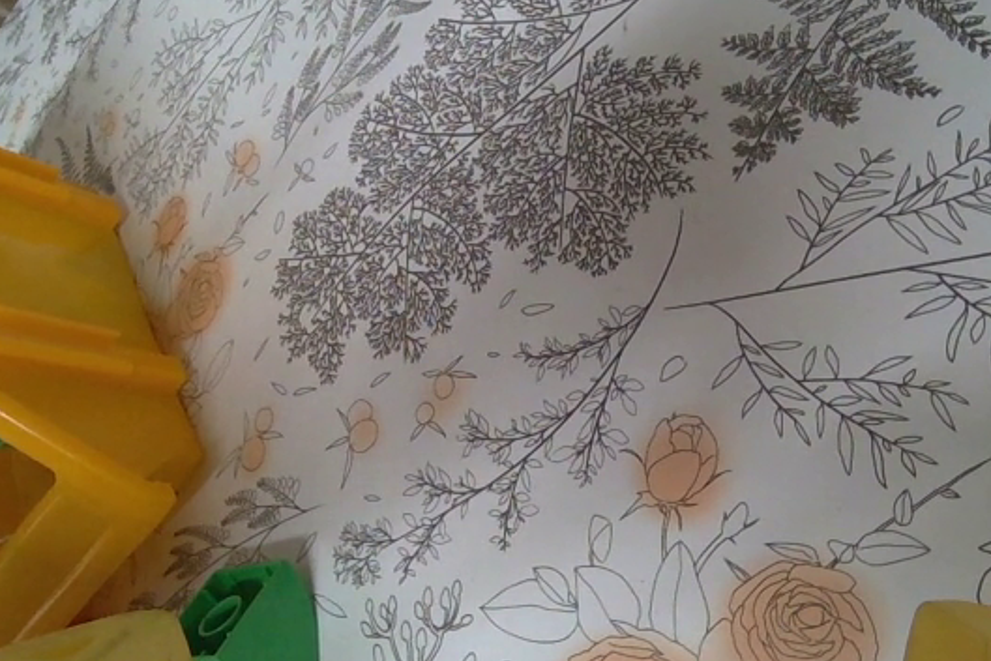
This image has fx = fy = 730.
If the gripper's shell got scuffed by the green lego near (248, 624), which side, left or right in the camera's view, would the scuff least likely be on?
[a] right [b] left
[a] right
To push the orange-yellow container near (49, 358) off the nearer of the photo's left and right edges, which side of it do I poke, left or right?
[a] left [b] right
[b] right
